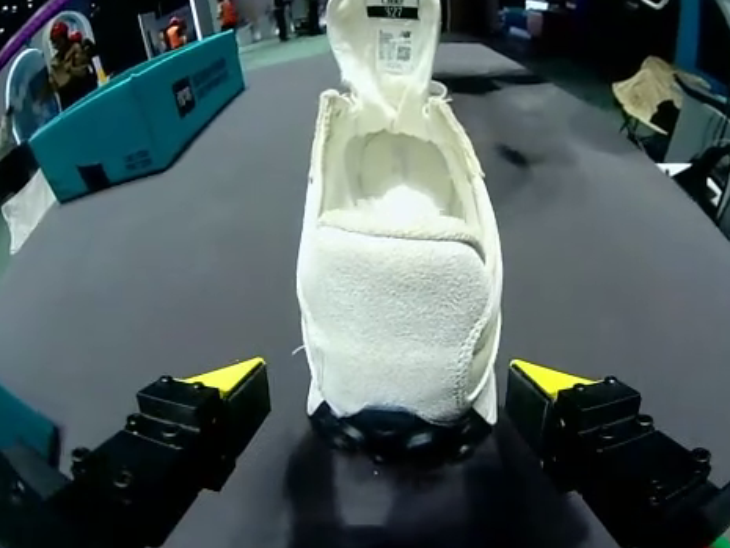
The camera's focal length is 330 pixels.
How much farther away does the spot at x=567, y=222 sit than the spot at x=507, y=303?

Around 1.5in

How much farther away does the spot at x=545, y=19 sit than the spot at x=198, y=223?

Around 125.1in

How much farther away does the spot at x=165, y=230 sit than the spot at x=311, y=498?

Around 6.2in

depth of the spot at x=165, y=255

Around 10.4in

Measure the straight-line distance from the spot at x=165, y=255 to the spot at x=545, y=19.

Around 230.1in

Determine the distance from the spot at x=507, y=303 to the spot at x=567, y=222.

Around 4.0in

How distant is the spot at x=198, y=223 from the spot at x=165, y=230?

Around 1.6in

